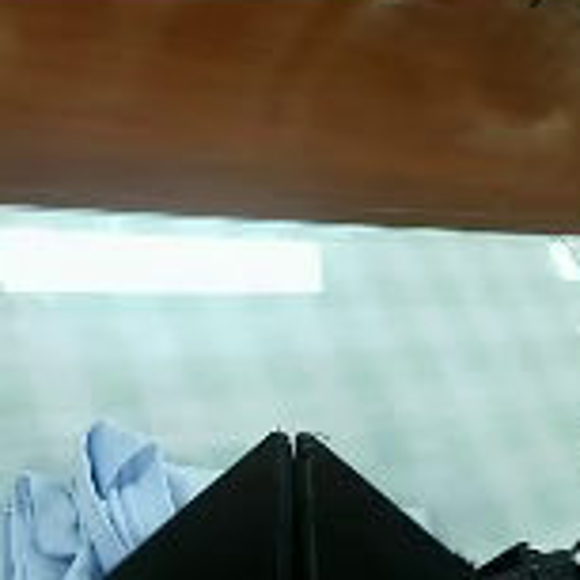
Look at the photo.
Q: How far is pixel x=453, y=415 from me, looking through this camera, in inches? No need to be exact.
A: It's roughly 32 inches from the lens.
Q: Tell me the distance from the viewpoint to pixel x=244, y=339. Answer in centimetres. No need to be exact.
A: Looks like 74 centimetres.
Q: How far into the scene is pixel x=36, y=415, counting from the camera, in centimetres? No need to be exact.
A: It's about 61 centimetres away.
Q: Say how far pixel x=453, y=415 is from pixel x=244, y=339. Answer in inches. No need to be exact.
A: Looks like 8 inches.
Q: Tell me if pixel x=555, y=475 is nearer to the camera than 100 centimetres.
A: yes
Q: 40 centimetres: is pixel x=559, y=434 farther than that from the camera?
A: yes
